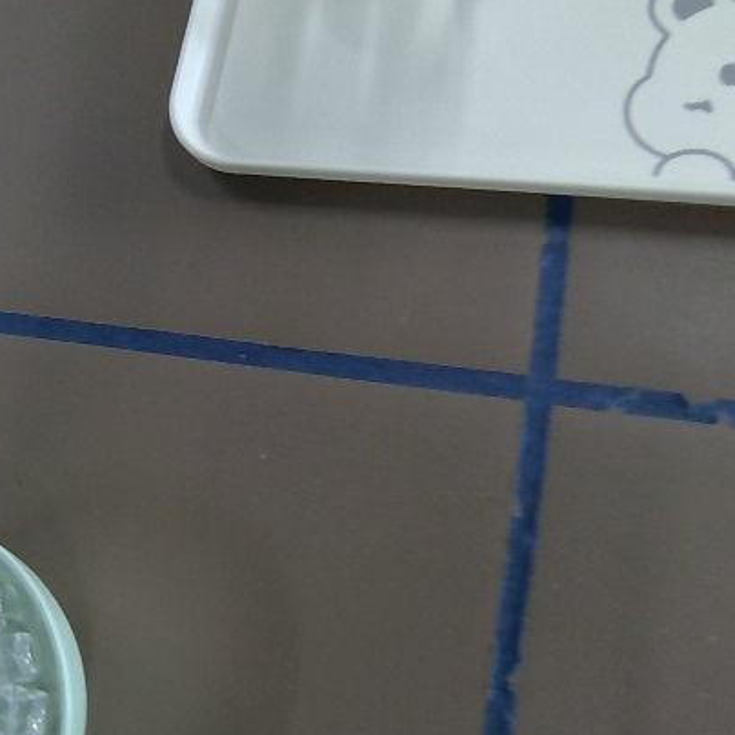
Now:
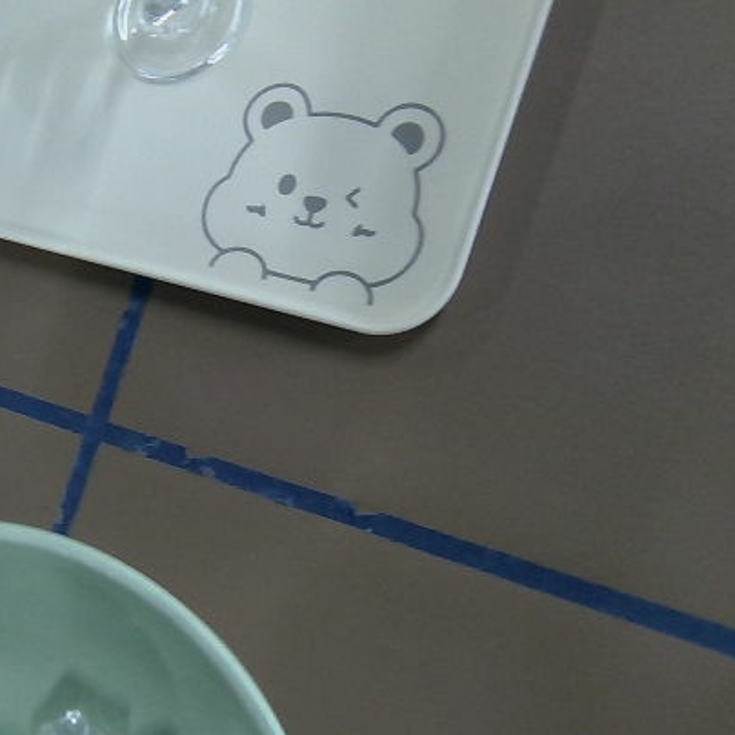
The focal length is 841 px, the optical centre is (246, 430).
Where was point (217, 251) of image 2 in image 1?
[659, 158]
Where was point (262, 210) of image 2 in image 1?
[707, 105]
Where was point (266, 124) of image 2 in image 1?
[681, 15]
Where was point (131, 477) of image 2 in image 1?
[611, 441]
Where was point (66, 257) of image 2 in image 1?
[443, 196]
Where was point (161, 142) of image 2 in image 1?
[544, 52]
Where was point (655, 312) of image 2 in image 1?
out of view
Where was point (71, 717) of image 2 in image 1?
out of view
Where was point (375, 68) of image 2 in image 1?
out of view
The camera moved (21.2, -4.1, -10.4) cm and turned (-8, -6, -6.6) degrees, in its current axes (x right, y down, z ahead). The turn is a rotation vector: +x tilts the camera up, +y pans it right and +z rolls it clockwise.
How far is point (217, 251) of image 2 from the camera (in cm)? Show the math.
In image 1: (659, 158)
Lens distortion: small
Without the rotation = (659, 158) rotated by (8, 6, 6.6) degrees = (842, 61)
Parallax in x = 842 − 217 = 625 px
Pixels from centre = 842 − 246 = 596 px
Depth = (focal length × move right − pixels from centre × move ahead) ÷ parallax = (841 × 21.2 − 596 × (-10.4)) ÷ 625 = (17829.2 − (-6198.4)) ÷ 625 = 24027.6 ÷ 625 = 38.4 cm
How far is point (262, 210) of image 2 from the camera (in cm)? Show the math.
In image 1: (707, 105)
Lens distortion: small
Without the rotation = (707, 105) rotated by (8, 6, 6.6) degrees = (913, 2)
Parallax in x = 913 − 262 = 651 px
Pixels from centre = 913 − 246 = 667 px
Depth = (focal length × move right − pixels from centre × move ahead) ÷ parallax = (841 × 21.2 − 667 × (-10.4)) ÷ 651 = (17829.2 − (-6936.8)) ÷ 651 = 24766 ÷ 651 = 38.0 cm
